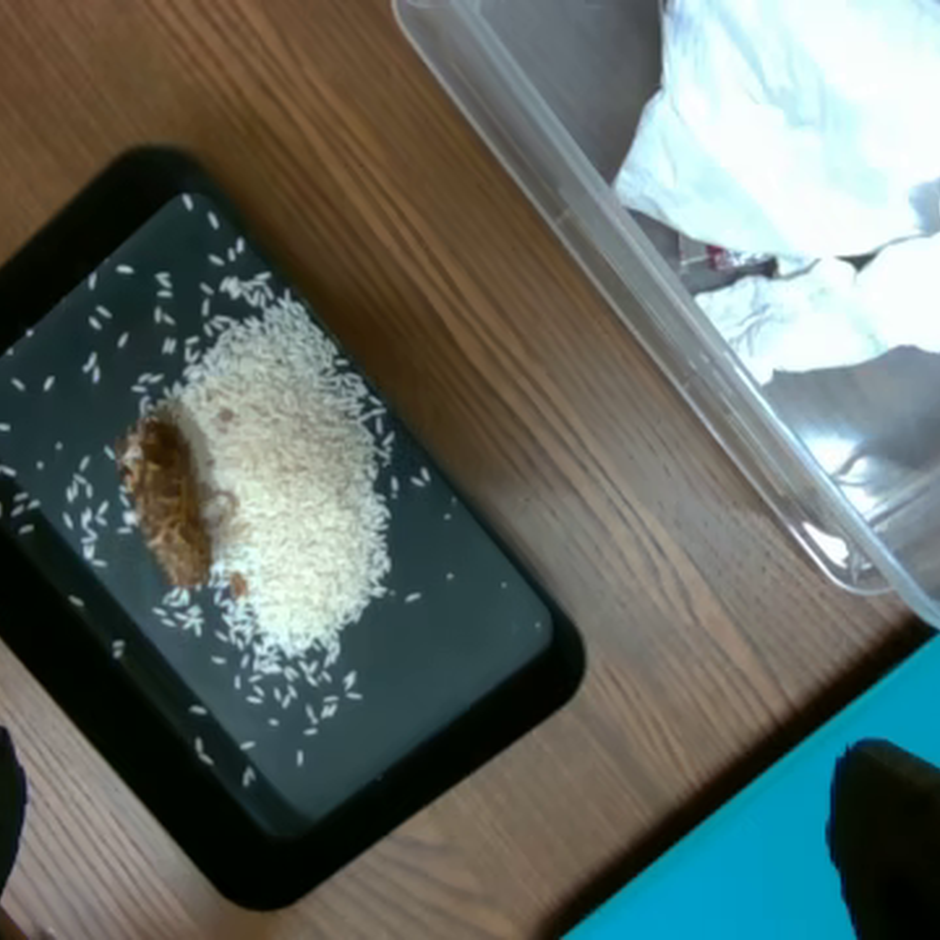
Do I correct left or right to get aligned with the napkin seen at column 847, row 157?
right
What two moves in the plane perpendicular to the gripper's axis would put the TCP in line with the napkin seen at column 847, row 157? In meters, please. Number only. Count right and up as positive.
[0.150, 0.041]
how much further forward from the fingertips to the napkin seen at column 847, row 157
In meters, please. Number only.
0.252
